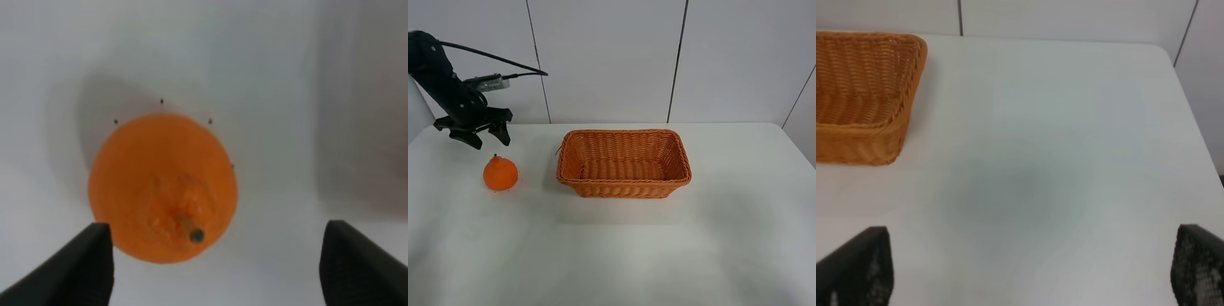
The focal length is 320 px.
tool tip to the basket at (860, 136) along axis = 28 cm.
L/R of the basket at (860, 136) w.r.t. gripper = Left.
